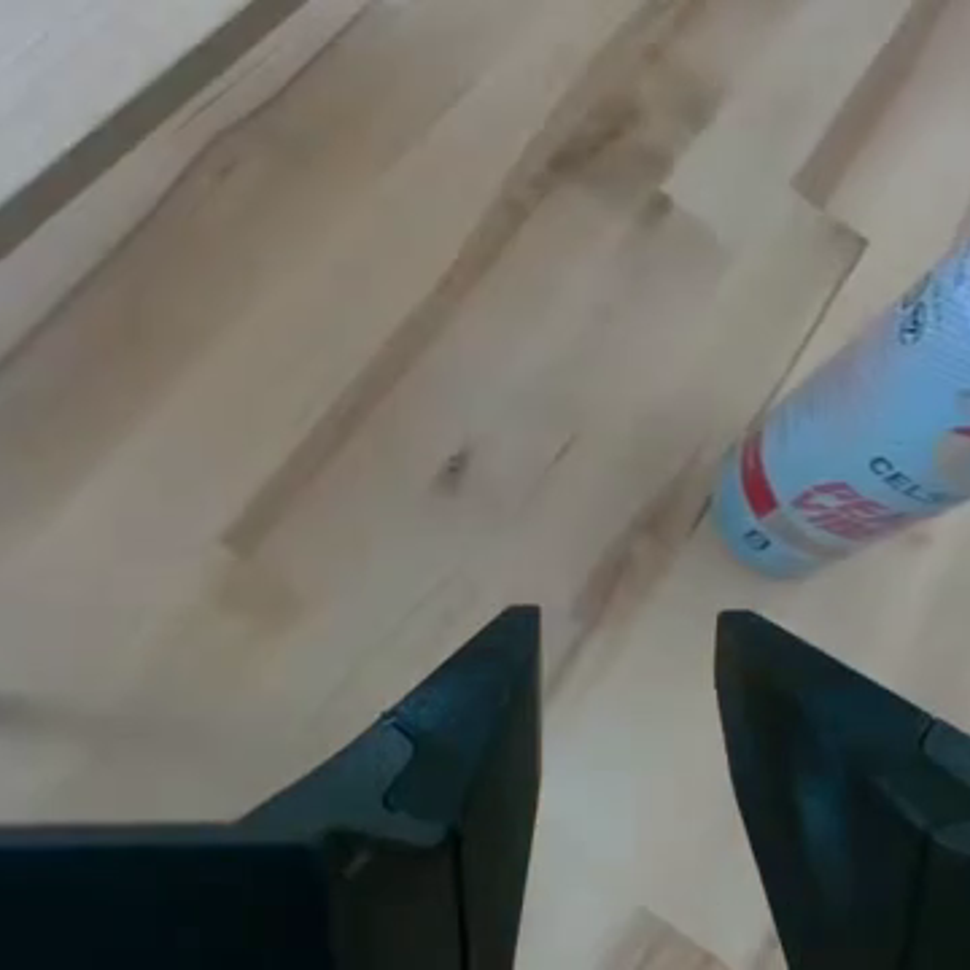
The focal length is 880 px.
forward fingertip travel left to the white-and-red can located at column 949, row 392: 10.2cm
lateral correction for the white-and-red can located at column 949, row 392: Right
